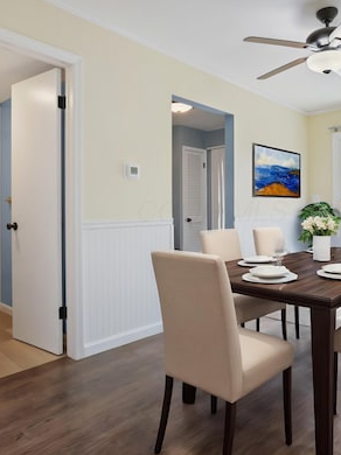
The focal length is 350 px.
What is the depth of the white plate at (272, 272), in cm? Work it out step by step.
Opposite edges: (249, 271), (290, 271)
Real size ≈ 20.9 cm
Apparent size = 290 - 249 = 41 px
Distance = focal length * real size / apparent size = 350 * 20.9 / 41 = 178.4 cm
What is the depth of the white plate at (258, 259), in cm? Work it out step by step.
Opposite edges: (243, 261), (273, 258)
Real size ≈ 19.6 cm
Apparent size = sqrt((273 - 243)^2 + (261 - 258)^2) = 30 px
Distance = focal length * real size / apparent size = 350 * 19.6 / 30 = 228.7 cm
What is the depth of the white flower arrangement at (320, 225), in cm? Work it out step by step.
Opposite edges: (301, 227), (339, 225)
Real size ≈ 26.1 cm
Apparent size = sqrt((339 - 301)^2 + (227 - 225)^2) = 38 px
Distance = focal length * real size / apparent size = 350 * 26.1 / 38 = 240.4 cm
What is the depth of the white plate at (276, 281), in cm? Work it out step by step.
Opposite edges: (241, 278), (298, 277)
Real size ≈ 28.4 cm
Apparent size = sqrt((298 - 241)^2 + (278 - 277)^2) = 57 px
Distance = focal length * real size / apparent size = 350 * 28.4 / 57 = 174.4 cm
